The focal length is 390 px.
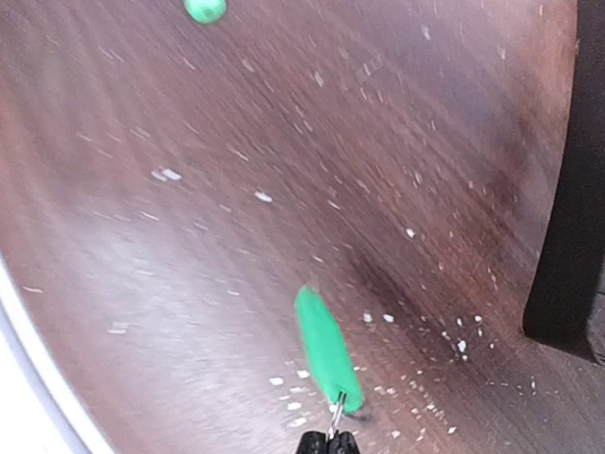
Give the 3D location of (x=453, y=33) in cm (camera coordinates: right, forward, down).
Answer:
(8.6, 19.4, -11.4)

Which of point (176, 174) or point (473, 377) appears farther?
point (176, 174)

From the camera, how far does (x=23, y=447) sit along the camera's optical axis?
173 mm

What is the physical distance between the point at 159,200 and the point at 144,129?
0.139 feet

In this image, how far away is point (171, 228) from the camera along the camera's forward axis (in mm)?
186

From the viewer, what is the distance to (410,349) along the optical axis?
171 mm

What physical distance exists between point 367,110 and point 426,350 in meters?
0.123

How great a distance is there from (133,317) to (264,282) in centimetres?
7.2

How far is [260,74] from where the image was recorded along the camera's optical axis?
0.640ft

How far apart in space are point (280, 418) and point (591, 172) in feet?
0.588

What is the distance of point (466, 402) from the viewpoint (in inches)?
6.52

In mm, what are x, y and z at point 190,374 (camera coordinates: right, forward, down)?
(-56, 175, 72)

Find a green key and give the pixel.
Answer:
[326, 345]

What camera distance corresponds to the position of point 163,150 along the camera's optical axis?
0.631 ft

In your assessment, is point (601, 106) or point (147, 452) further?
point (147, 452)

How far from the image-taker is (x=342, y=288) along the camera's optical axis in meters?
0.177

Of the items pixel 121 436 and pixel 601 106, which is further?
pixel 121 436

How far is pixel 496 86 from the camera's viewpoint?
0.188 metres
